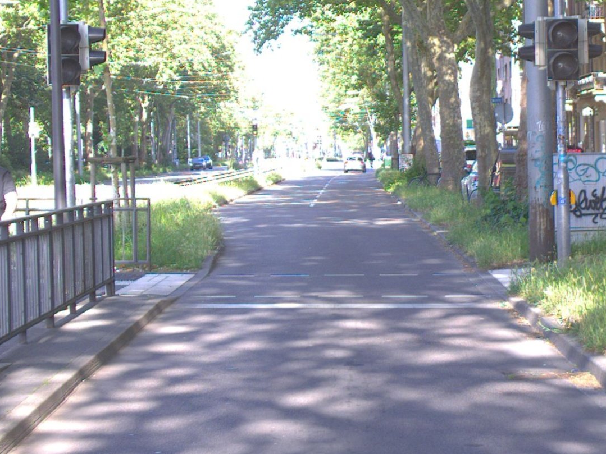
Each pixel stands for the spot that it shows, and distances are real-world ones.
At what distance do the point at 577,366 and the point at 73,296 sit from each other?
450 centimetres

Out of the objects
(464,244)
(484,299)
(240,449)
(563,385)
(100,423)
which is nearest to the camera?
(240,449)

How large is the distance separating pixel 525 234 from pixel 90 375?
1750 centimetres

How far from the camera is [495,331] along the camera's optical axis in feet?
57.2

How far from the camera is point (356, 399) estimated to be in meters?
12.8

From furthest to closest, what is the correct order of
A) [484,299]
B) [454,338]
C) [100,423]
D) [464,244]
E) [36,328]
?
[464,244] → [484,299] → [454,338] → [36,328] → [100,423]

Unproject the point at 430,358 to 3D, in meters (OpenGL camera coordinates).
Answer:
(1.01, -1.04, -15.24)

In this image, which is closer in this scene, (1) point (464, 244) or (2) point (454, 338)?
(2) point (454, 338)

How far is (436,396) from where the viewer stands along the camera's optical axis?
1279cm

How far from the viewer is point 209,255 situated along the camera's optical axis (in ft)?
91.1

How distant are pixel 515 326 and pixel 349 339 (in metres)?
1.98

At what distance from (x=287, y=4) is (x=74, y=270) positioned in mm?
59462

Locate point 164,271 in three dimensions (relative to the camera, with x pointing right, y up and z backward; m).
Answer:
(-1.82, -0.58, -25.35)

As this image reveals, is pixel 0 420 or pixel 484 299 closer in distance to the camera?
pixel 0 420

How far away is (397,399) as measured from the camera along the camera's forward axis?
12694mm

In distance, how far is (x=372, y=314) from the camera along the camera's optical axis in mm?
19475

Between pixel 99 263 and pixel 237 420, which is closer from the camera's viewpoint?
pixel 237 420

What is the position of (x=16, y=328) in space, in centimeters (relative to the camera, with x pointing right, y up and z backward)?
(-205, -72, -1386)

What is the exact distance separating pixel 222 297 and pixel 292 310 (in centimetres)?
203

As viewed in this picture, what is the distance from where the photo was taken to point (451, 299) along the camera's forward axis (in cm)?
2128

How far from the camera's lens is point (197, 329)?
17.8m

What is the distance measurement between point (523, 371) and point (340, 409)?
2.69 meters

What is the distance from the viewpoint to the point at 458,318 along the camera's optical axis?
1895 cm
